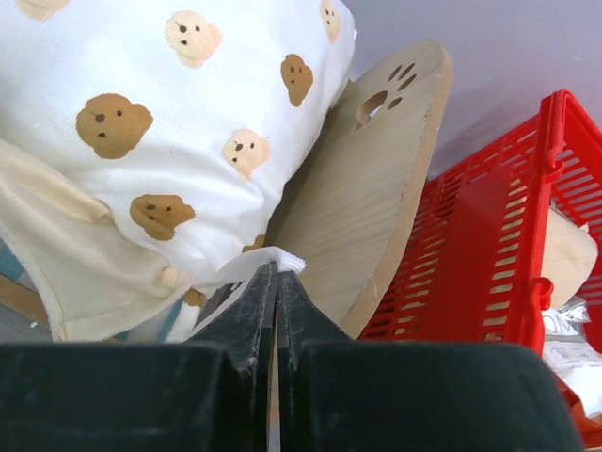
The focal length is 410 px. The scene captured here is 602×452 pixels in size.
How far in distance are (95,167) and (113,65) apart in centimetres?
5.7

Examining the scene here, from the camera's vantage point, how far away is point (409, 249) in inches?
21.61

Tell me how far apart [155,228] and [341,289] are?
0.112 m

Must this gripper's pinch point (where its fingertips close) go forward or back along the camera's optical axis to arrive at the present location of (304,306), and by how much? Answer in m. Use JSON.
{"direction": "back", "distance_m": 0.048}

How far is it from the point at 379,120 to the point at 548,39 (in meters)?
0.316

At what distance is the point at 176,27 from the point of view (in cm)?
24.6

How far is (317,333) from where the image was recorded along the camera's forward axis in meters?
0.085

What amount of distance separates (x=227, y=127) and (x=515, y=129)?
0.410 meters

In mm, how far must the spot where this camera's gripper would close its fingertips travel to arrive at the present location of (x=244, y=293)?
39

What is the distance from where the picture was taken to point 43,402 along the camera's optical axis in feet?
0.100

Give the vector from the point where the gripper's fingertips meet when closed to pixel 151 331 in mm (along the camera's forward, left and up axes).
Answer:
(79, 76, -43)

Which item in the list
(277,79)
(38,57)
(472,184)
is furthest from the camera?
(472,184)

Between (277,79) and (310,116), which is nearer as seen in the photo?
(277,79)

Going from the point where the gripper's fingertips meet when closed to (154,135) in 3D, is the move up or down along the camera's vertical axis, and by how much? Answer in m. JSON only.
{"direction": "up", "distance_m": 0.070}

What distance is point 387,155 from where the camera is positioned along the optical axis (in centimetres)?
28.1

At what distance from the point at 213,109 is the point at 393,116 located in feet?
0.460

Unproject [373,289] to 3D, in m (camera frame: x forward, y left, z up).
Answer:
(0.208, -0.037, -0.032)

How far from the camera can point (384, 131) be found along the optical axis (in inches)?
12.30

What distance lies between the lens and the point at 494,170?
50.0cm

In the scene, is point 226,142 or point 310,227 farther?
point 310,227

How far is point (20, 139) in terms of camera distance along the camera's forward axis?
204 mm

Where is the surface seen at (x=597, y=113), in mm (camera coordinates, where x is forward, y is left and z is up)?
(535, -381, 145)

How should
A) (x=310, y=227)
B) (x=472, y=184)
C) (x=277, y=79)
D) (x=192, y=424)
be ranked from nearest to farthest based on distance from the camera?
(x=192, y=424) < (x=277, y=79) < (x=310, y=227) < (x=472, y=184)

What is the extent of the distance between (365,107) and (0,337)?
0.373 metres

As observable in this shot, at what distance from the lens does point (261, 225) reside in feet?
0.974

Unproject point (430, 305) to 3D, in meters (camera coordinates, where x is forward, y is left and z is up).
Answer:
(0.434, -0.136, -0.084)

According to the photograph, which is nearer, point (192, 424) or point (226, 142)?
point (192, 424)
